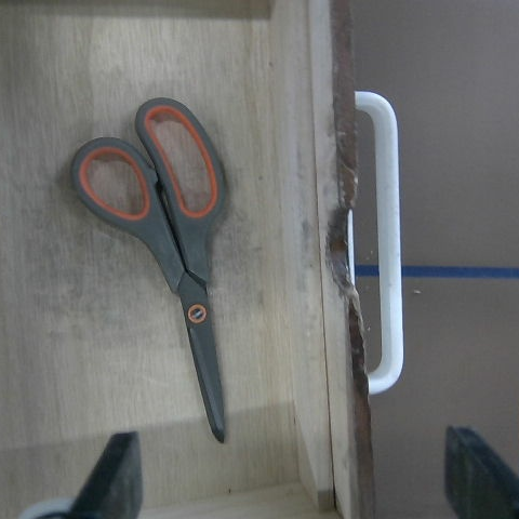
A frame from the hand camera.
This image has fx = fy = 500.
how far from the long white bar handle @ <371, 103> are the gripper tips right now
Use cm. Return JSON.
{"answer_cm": 18.0}
